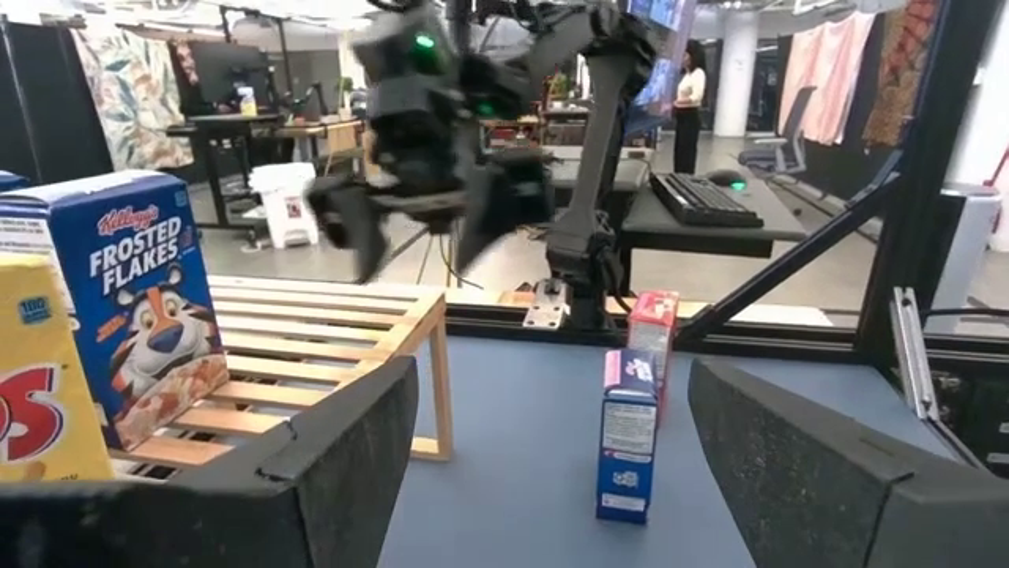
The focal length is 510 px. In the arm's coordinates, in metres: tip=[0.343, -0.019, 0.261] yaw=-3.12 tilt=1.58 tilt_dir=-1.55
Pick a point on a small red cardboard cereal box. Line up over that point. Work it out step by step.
Small red cardboard cereal box: pixel (653, 316)
Spot straight below the gripper: below the image
Gap right in the image ≈ 0.130 m
Gap up in the image ≈ 0.362 m
Image right, in the arm's axes = (cos(yaw), sin(yaw)) = (cos(-3.12), sin(-3.12)) = (-1.000, -0.022)
Image up, in the arm's axes = (-sin(yaw), cos(yaw)) = (0.022, -1.000)
Move = gap right × image right + gap up × image up = 0.130 × (-1.000, -0.022) + 0.362 × (0.022, -1.000) = (-0.122, -0.365) m
Goal = tip + move = (0.343, -0.019) + (-0.122, -0.365) = (0.221, -0.384) m
Length of the move = √((-0.122)² + (-0.365)²) = 0.385 m
Lined up before moving (within 0.02 m)? 0.385 ≥ 0.02, so no
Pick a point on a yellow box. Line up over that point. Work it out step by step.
Yellow box: pixel (54, 450)
Spot straight below the gripper: below the image
Gap right in the image ≈ -0.145 m
Gap up in the image ≈ 0.029 m
Image right, in the arm's axes = (cos(yaw), sin(yaw)) = (cos(-3.12), sin(-3.12)) = (-1.000, -0.022)
Image up, in the arm's axes = (-sin(yaw), cos(yaw)) = (0.022, -1.000)
Move = gap right × image right + gap up × image up = -0.145 × (-1.000, -0.022) + 0.029 × (0.022, -1.000) = (0.146, -0.026) m
Goal = tip + move = (0.343, -0.019) + (0.146, -0.026) = (0.489, -0.045) m
Length of the move = √(0.146² + (-0.026)²) = 0.148 m
Lined up before moving (within 0.02 m)? 0.148 ≥ 0.02, so no
